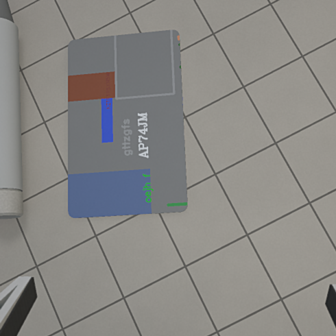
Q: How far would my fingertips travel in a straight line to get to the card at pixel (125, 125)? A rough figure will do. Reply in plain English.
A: The card at pixel (125, 125) lies roughly 10 cm from the fingertips.
